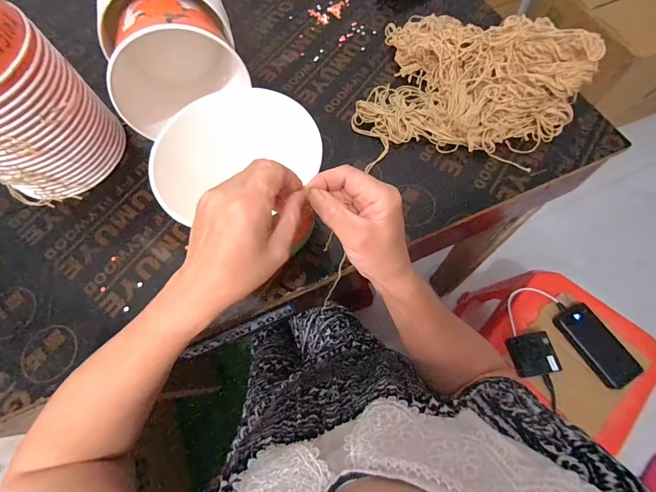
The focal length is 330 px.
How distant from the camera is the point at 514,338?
0.66 meters

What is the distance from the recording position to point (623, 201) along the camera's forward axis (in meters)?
1.38

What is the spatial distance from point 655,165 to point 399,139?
1.43 m

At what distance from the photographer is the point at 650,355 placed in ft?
2.15

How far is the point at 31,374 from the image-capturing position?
14.92 inches

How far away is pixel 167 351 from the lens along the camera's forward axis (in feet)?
0.85

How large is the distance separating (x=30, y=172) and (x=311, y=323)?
530 mm

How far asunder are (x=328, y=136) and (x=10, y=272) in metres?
0.46

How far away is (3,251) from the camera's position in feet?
1.45

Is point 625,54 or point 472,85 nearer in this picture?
point 472,85

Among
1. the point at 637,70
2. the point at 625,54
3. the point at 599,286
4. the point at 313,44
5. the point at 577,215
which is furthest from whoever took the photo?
the point at 599,286

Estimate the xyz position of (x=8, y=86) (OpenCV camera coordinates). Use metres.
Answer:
(-0.332, -0.167, 0.345)

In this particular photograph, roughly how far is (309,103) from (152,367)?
1.372 ft

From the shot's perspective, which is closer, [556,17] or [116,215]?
[116,215]

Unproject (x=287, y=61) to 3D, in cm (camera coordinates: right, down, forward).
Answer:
(-6.7, -30.8, 55.4)

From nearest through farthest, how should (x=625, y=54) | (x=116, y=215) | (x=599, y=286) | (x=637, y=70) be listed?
(x=116, y=215), (x=625, y=54), (x=637, y=70), (x=599, y=286)

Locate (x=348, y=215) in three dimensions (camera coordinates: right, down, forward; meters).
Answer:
(0.017, -0.025, 0.276)

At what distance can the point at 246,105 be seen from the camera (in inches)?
13.63

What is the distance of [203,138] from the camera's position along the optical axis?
0.33 metres

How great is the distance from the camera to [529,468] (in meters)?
0.22

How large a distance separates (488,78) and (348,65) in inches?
8.53

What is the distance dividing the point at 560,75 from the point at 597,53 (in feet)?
0.13

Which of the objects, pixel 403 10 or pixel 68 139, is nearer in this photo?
pixel 68 139
